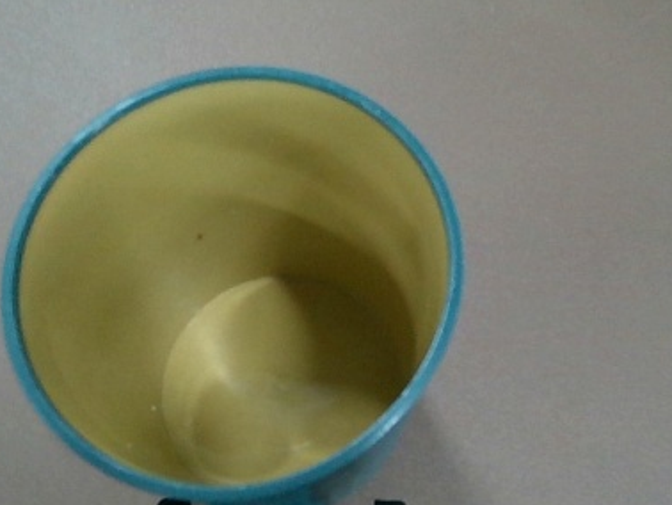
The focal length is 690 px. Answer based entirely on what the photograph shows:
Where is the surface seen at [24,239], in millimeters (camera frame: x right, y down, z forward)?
(-56, -2, 122)

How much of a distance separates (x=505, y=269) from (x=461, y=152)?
0.05 metres

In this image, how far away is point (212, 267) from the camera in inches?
7.95

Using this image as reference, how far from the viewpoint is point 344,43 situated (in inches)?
10.46

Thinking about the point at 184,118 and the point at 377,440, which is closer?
the point at 377,440

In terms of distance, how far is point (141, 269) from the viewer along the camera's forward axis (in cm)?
17.1

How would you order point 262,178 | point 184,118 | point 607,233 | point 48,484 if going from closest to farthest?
point 184,118 < point 262,178 < point 48,484 < point 607,233

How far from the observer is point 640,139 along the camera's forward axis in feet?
0.80

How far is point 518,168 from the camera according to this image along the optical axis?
24.0cm

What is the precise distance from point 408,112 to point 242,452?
132 mm

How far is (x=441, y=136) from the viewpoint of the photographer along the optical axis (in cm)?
24.6

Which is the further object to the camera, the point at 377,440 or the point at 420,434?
the point at 420,434

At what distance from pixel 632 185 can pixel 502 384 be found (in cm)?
8.5

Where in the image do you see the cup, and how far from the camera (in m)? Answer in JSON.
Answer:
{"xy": [230, 276], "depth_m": 0.212}

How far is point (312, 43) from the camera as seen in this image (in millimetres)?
266

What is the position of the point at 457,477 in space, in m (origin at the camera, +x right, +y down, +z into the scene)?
(0.035, 0.065, 0.196)

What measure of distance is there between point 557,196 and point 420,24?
0.285ft

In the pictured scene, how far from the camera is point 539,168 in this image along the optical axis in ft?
0.79
